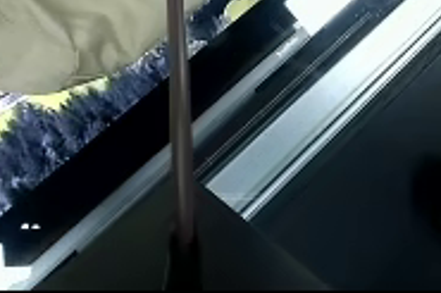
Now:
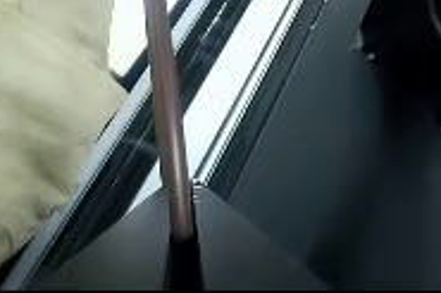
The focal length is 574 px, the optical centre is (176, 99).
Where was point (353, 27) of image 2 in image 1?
out of view
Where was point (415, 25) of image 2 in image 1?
out of view
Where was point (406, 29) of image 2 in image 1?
out of view
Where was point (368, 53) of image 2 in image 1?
out of view
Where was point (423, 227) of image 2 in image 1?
out of view
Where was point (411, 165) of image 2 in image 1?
out of view
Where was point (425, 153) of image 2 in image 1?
out of view
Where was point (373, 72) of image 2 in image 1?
out of view
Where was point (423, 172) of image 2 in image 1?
out of view
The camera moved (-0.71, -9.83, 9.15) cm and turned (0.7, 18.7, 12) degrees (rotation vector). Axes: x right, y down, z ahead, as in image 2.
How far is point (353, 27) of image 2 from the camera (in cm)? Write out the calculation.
In image 1: out of view, so can't triangulate
Estimated depth ~ 42.7 cm
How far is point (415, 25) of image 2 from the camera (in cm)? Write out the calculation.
In image 1: out of view, so can't triangulate
Estimated depth ~ 40.7 cm
